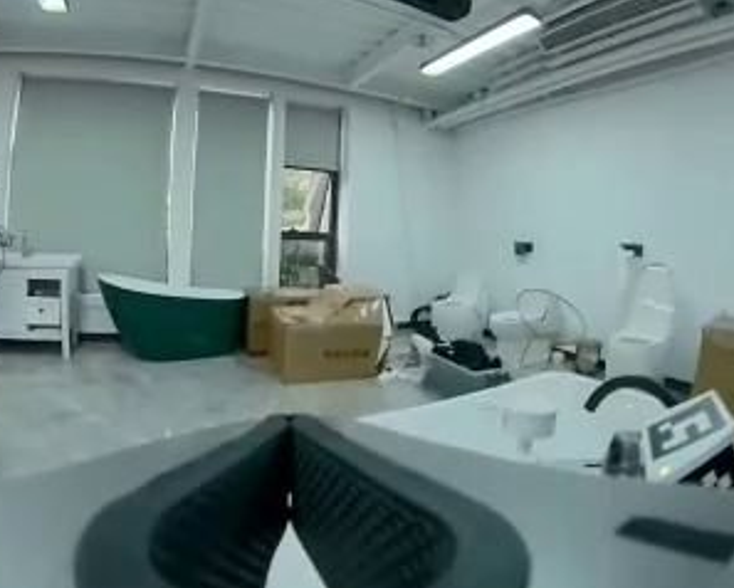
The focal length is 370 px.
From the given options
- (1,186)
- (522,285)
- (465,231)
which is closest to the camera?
(1,186)

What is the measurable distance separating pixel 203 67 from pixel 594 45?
11.370ft

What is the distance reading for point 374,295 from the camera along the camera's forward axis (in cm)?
285.5

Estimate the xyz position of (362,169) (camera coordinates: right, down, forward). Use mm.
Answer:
(-25, -1382, 4029)

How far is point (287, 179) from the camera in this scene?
380.6 cm

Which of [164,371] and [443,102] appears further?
[443,102]

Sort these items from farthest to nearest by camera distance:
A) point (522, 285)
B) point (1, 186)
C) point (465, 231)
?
point (465, 231), point (522, 285), point (1, 186)

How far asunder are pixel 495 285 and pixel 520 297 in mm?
717

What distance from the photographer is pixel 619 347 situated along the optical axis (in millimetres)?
2486

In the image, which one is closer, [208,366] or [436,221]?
[208,366]

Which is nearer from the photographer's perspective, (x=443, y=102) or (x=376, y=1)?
(x=376, y=1)

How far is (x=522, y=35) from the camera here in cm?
271.2

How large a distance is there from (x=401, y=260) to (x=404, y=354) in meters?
1.316

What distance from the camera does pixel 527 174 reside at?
3.736 meters

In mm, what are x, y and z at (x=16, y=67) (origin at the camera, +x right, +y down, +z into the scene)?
(-3107, -1993, 2027)

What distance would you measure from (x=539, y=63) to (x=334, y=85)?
1.980 m

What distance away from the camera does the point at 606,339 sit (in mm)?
3239

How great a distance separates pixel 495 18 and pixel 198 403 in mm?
3555

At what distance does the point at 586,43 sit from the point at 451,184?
2394 mm

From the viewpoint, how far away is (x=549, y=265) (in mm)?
3668

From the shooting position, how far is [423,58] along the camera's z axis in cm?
307.7

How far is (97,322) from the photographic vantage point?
2.774 m

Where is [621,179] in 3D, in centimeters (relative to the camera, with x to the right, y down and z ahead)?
(223.9, -90.1, 296.5)
